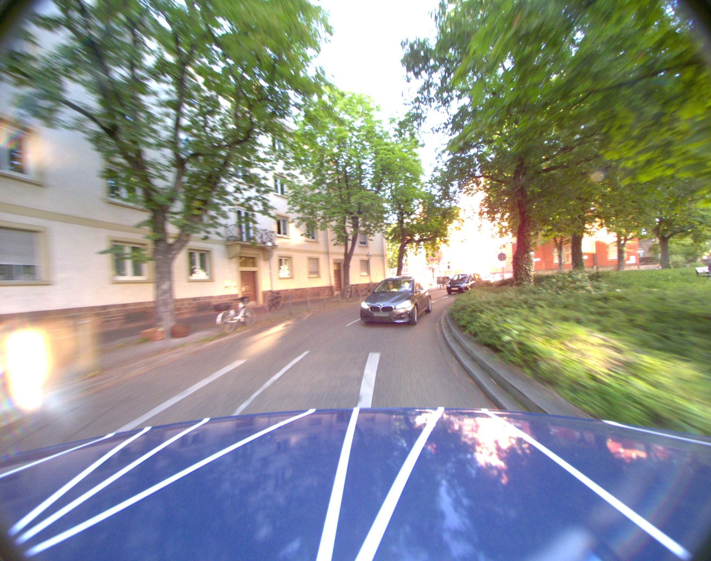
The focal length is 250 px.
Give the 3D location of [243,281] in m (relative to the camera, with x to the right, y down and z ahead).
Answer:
(-7.02, -0.09, 15.54)

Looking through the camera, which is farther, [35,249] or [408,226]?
[408,226]

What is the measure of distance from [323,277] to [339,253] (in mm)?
2986

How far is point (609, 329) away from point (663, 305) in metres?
2.07

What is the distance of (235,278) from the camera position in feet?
48.3

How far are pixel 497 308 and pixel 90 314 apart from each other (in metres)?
12.6

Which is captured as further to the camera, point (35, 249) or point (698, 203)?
point (35, 249)

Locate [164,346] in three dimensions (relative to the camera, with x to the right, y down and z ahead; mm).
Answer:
(-5530, 1802, 7158)

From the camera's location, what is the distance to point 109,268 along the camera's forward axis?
9.20 m

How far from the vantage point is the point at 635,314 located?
4.27 m

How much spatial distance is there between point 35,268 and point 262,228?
10.2m

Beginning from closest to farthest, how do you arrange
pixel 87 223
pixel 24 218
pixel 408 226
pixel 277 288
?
pixel 24 218
pixel 87 223
pixel 277 288
pixel 408 226

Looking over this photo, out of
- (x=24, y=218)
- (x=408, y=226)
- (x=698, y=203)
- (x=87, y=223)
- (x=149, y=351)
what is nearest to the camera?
(x=698, y=203)

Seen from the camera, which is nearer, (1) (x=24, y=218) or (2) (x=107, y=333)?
(1) (x=24, y=218)

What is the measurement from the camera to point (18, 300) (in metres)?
7.07

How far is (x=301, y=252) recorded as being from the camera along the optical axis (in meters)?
19.7

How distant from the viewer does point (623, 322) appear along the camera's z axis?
424 centimetres

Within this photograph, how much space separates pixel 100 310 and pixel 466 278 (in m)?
21.4

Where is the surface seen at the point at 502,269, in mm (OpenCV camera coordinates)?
(21447, -1980, 36798)

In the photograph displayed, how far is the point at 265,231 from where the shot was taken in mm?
16639

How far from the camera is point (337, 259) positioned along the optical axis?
23177 millimetres

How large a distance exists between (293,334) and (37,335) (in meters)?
7.39

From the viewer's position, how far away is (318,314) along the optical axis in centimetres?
1271
